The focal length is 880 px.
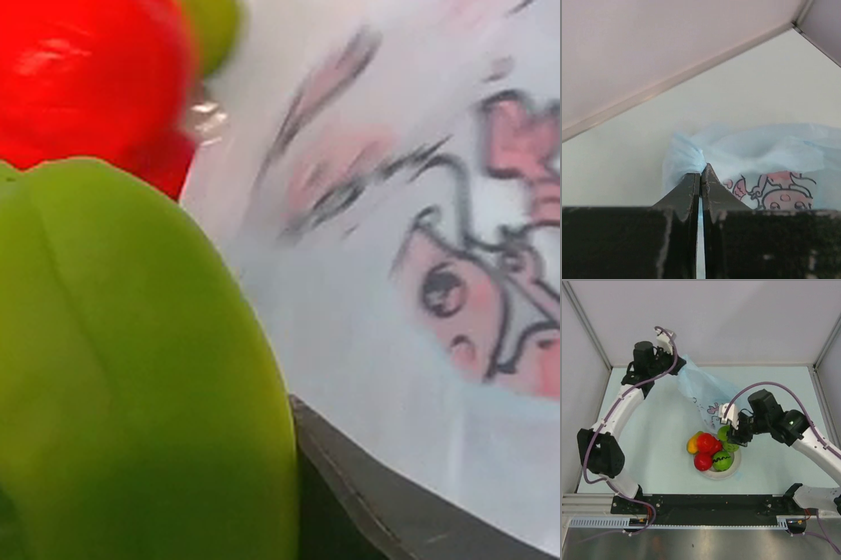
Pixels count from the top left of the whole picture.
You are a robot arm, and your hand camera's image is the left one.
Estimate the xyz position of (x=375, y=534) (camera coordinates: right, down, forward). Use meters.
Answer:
(0.009, 0.025, 0.089)

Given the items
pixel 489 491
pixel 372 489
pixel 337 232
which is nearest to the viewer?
pixel 372 489

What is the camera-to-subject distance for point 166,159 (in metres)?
0.296

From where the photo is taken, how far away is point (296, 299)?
349mm

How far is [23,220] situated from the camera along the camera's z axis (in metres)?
0.114

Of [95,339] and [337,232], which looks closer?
[95,339]

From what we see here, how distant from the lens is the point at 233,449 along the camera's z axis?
0.116m

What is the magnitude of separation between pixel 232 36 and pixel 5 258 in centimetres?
24.1

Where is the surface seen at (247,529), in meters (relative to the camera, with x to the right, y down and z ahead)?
(-0.004, 0.033, 0.117)

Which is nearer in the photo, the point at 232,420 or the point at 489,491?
the point at 232,420

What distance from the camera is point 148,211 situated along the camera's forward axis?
121 mm

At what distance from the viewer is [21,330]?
0.360ft

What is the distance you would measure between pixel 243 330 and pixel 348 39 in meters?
0.322

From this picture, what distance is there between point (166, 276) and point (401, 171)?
258 mm

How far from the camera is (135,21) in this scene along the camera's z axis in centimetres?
24.1

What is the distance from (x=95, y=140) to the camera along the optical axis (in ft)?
0.805
